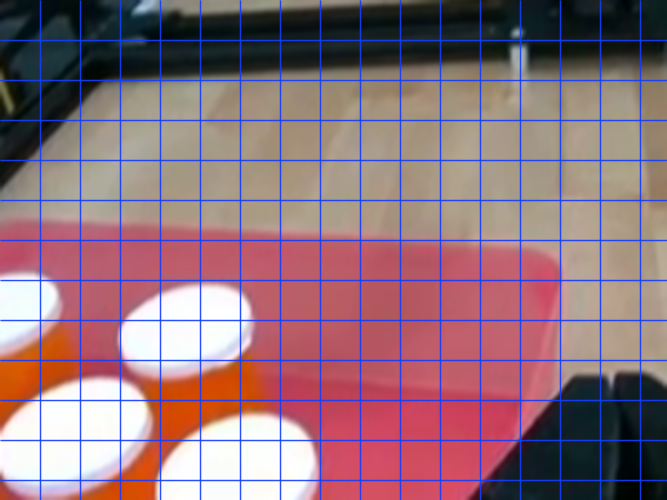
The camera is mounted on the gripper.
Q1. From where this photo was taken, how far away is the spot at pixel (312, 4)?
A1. 0.756 m

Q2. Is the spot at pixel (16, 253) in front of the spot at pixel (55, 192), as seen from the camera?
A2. yep

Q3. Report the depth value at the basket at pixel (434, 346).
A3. 0.394 m

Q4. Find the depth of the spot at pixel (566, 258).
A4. 0.463 m

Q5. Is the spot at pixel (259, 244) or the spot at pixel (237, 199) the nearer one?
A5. the spot at pixel (259, 244)

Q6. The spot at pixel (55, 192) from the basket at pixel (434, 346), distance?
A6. 0.296 m

